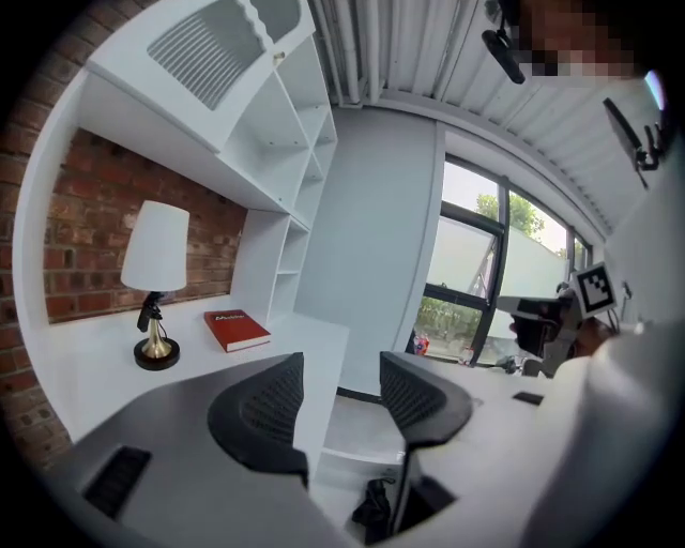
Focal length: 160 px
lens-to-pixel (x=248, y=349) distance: 46.1 cm
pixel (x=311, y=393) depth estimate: 37.5 cm
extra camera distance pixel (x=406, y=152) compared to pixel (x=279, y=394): 109.5 cm
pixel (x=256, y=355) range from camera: 44.6 cm
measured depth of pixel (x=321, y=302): 123.4 cm
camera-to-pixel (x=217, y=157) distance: 24.9 cm
